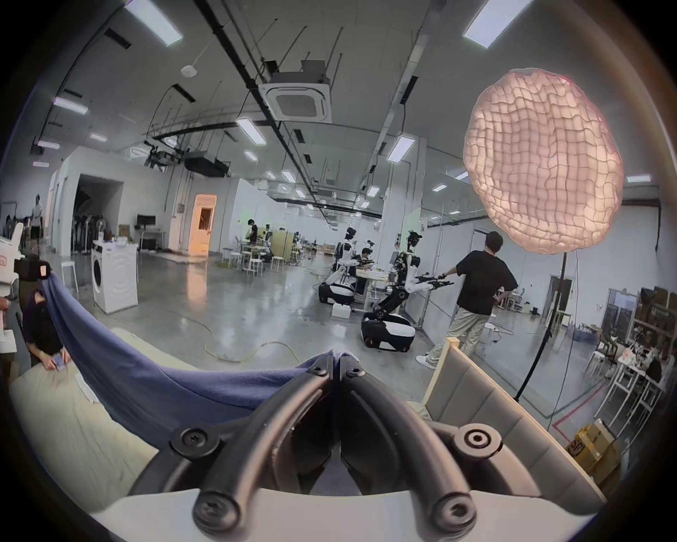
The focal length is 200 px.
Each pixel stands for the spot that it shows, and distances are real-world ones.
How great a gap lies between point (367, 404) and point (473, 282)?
216.2 cm

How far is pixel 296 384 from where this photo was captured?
0.08m

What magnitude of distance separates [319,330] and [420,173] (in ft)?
17.45

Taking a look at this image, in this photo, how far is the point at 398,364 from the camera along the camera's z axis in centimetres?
207.4

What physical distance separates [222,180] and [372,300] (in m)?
6.39

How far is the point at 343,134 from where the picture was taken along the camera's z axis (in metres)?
5.35

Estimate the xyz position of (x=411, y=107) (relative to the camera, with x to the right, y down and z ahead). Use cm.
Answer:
(172.6, -389.5, 350.6)

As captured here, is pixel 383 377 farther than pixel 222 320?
No

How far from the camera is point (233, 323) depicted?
7.554 ft

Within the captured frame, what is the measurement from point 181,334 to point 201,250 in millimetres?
5658

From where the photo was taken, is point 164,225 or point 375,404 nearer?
point 375,404

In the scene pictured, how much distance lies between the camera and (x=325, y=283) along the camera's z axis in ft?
13.23

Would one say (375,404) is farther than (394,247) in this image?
No

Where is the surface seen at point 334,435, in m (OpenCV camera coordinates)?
(-0.002, 0.086, 0.081)

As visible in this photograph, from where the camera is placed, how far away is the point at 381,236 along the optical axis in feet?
18.41

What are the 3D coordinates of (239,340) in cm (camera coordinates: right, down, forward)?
(-109.0, 76.3, 194.3)

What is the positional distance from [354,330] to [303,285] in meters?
2.36

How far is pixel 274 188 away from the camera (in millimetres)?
6872

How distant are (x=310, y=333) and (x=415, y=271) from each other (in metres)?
1.54

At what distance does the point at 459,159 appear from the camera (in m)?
5.30

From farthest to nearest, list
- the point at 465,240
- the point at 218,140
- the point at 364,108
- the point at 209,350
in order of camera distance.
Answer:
the point at 218,140 > the point at 364,108 > the point at 465,240 > the point at 209,350

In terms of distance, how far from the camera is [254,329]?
2.31 meters

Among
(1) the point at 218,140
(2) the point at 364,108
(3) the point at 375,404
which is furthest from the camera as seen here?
(1) the point at 218,140
